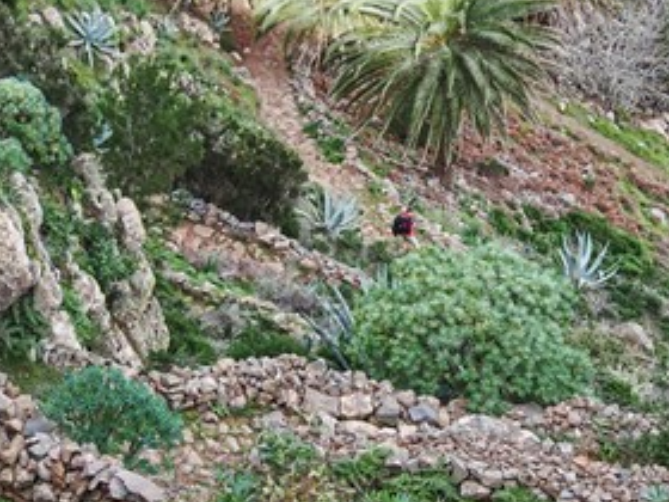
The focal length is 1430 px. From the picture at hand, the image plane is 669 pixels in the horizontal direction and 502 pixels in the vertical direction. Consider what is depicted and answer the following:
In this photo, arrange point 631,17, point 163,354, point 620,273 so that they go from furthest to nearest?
point 631,17 > point 620,273 > point 163,354

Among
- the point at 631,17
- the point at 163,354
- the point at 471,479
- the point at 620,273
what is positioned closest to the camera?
the point at 471,479

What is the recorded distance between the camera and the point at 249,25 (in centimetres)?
2133

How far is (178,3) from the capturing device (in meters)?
20.9

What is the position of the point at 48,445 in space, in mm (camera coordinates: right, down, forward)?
(-1660, 1141, 8222)

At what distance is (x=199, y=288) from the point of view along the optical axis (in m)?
13.8

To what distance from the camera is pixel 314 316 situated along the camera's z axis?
1449 cm

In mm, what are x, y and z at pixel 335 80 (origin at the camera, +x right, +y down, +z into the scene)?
(-1, -2425, 20644)

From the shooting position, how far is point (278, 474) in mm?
7921

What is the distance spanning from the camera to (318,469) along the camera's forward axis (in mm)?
7189

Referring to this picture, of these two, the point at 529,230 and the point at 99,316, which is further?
the point at 529,230

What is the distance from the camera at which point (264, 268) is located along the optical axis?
49.4 ft

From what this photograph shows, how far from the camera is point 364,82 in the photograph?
19673mm

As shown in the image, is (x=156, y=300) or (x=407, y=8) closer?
(x=156, y=300)

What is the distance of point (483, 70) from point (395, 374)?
766cm

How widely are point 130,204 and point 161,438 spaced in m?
5.17

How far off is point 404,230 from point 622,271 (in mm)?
3044

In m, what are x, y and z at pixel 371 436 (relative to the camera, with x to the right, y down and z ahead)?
(0.27, 1.38, 10.78)

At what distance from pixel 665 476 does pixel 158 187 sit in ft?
20.9

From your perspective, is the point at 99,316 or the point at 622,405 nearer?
the point at 99,316

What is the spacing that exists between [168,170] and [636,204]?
8.71 m

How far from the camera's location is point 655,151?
22.8 metres

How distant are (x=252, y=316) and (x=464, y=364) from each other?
7.22ft
